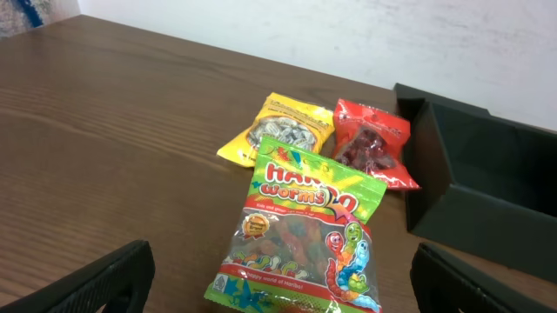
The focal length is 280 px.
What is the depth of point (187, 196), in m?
0.294
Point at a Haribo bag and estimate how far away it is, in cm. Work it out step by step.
Position in the image: (298, 265)
Opposite edges: (240, 218), (373, 268)
Apparent size = √((373 − 240)² + (268 − 218)²) = 142 px
True size ≈ 12.9 cm
Depth = focal length × true size / apparent size = 280 × 12.9 / 142 = 25.4 cm
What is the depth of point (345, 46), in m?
0.590
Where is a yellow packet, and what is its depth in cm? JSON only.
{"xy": [292, 121], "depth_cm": 37.1}
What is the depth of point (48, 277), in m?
0.213
